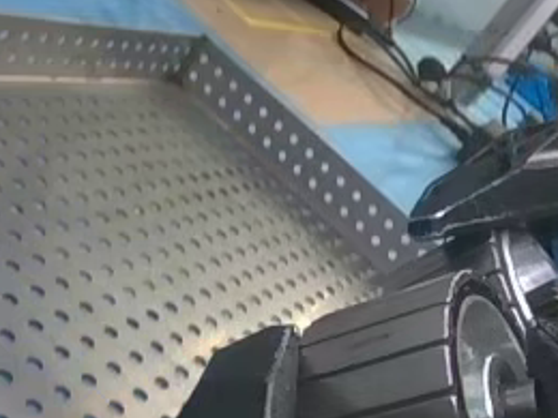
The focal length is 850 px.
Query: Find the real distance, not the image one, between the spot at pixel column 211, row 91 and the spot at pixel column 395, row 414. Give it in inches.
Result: 20.8 in
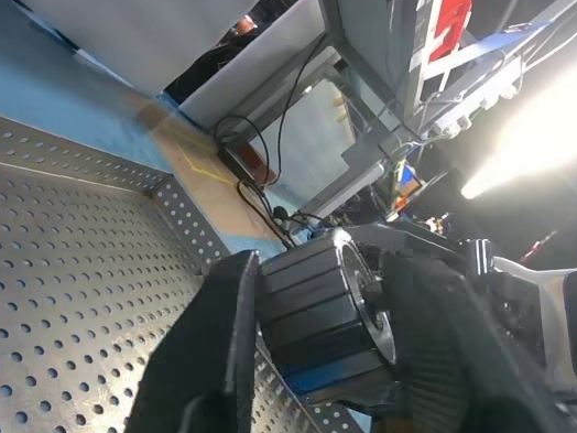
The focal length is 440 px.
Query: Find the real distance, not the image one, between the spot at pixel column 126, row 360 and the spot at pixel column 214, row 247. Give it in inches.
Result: 9.5 in
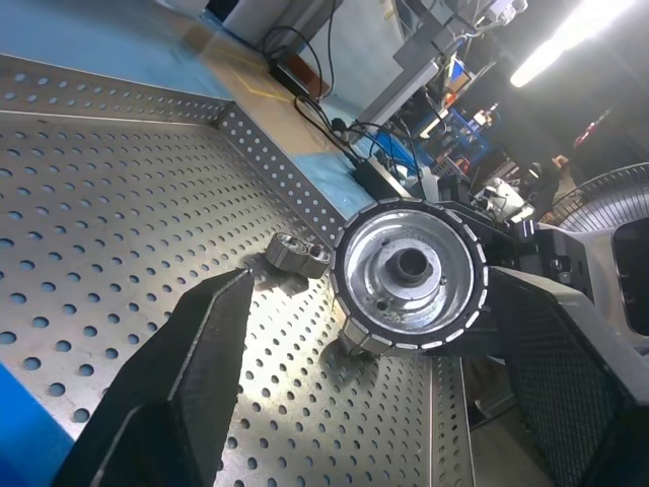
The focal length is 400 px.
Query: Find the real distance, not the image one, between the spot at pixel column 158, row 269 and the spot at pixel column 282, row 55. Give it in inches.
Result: 38.4 in
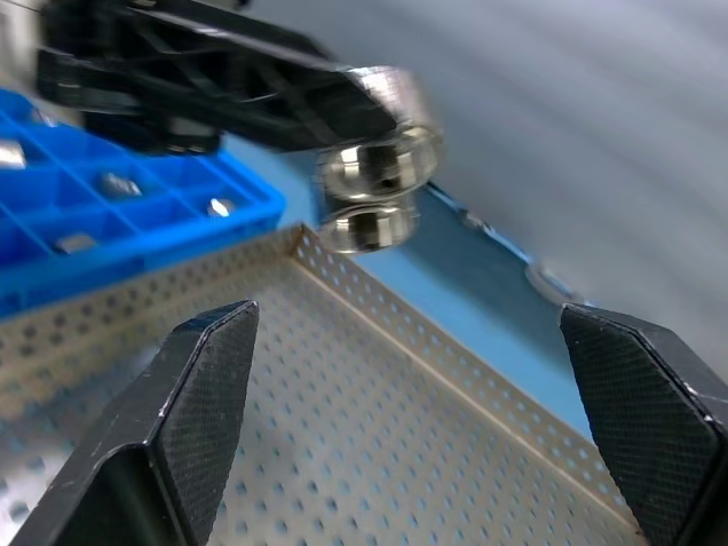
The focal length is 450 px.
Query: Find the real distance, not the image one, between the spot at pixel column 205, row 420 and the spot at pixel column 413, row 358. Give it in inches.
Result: 12.3 in
